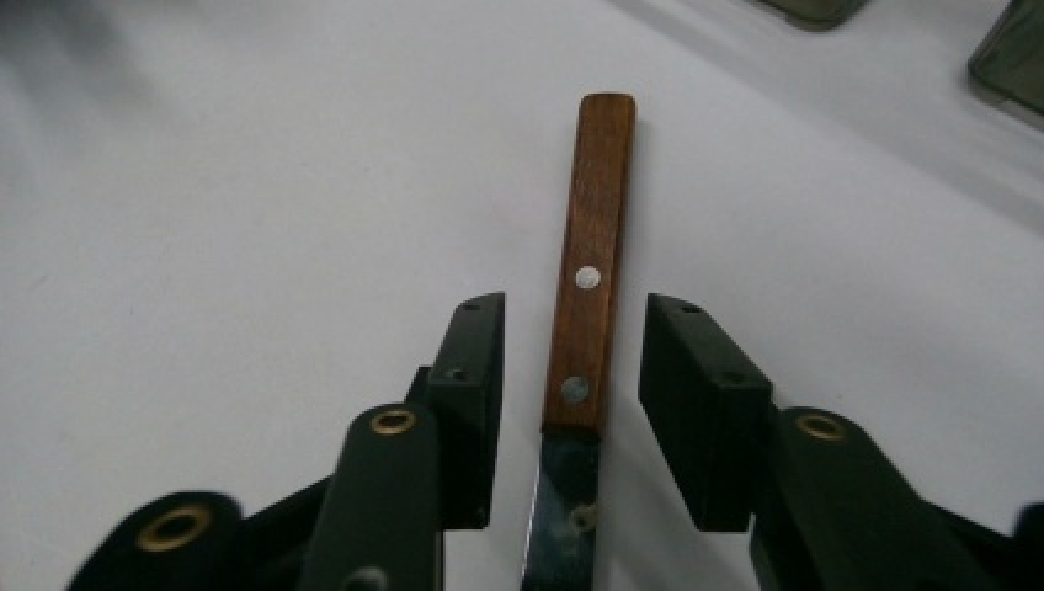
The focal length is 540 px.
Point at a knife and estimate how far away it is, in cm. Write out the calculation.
Location: (589, 296)
Opposite edges: (553, 340), (612, 345)
Size in the image = sqrt((612 - 553)^2 + (345 - 340)^2) = 59 px
Actual size ≈ 1.3 cm
Distance from the camera = focal length * actual size / size in the image = 540 * 1.3 / 59 = 11.9 cm
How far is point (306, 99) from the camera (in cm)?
18.9
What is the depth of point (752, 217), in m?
0.14
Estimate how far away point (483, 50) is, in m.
0.19
